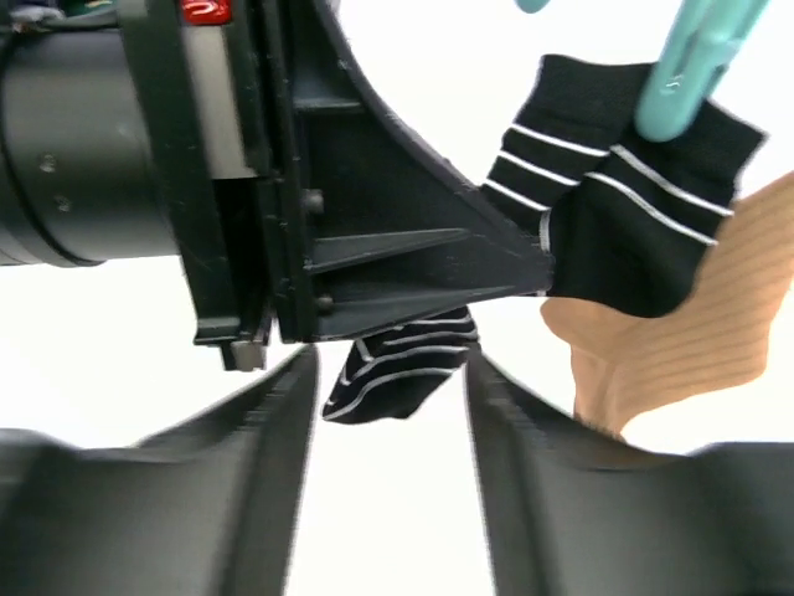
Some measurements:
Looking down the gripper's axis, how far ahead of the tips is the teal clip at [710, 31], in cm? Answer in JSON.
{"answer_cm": 4.5}
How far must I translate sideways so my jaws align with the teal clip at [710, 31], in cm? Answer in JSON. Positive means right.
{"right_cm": 8.0}
